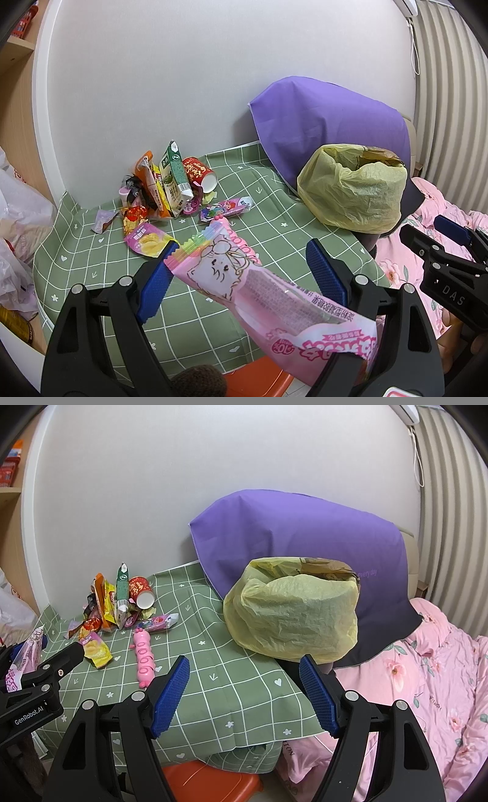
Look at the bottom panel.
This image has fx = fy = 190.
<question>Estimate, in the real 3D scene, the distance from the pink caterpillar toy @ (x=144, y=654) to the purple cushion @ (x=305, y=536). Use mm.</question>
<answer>473</answer>
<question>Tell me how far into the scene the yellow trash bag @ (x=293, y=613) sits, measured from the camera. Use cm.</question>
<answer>25.3</answer>
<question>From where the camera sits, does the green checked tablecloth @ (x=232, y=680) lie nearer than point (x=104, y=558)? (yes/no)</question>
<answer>Yes.</answer>
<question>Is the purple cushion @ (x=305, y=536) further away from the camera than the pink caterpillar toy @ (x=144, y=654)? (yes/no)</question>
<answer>Yes.</answer>
